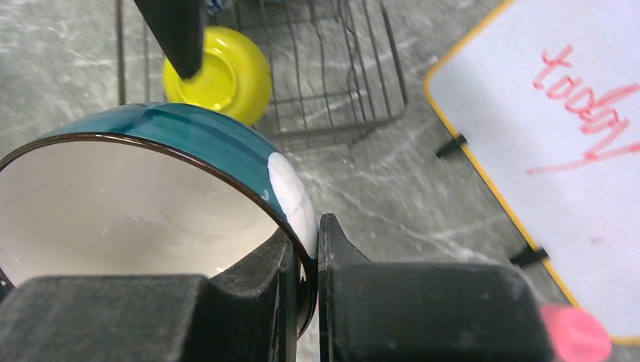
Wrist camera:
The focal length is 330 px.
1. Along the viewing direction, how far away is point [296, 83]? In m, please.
~0.419 meters.
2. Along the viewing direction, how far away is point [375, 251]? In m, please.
~0.372 meters.
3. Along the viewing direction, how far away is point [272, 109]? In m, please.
~0.407 meters.
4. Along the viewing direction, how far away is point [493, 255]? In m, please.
~0.379 meters.
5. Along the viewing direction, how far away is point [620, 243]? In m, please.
~0.309 meters.
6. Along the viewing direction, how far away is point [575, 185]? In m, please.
~0.321 meters.
